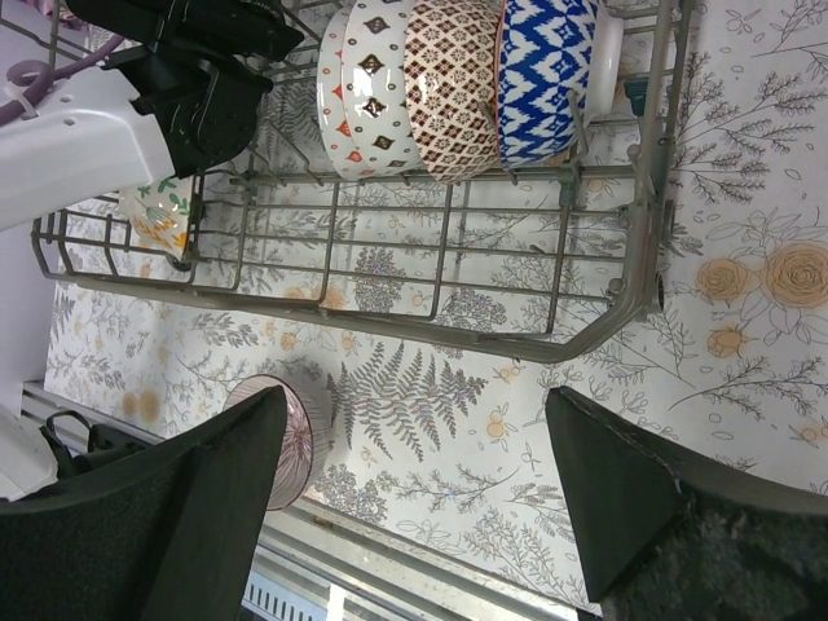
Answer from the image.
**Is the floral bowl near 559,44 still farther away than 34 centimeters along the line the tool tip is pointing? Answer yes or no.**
no

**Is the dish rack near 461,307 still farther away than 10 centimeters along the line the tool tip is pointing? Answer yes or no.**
yes

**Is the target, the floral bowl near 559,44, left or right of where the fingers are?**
right

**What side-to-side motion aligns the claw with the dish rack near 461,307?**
right by 0.034 meters

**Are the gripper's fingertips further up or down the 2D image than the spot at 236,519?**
up

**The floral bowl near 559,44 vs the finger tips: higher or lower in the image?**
higher

